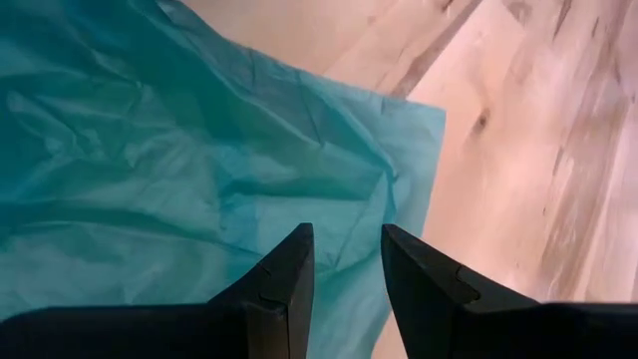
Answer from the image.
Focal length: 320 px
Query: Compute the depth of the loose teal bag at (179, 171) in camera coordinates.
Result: 13.2 cm
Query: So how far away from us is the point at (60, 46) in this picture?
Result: 12.3 cm
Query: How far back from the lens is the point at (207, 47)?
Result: 14.7 cm
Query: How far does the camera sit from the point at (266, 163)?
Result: 14.6 cm
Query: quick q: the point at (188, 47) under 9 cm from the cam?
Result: no
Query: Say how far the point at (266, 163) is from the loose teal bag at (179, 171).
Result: 3.6 cm
